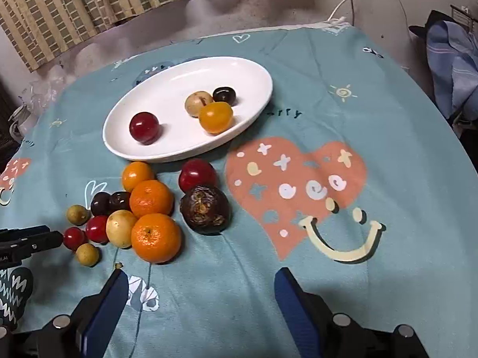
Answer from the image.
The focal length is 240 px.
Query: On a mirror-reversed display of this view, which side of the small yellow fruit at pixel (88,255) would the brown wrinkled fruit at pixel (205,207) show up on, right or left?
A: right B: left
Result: B: left
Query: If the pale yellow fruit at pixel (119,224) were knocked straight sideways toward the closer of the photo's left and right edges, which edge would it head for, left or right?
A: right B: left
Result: B: left
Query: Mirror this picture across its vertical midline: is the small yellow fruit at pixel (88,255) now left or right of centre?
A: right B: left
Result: A: right
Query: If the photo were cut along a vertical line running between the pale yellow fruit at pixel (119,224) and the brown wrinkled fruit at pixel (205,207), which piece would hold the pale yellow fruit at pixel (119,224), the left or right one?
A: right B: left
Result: B: left
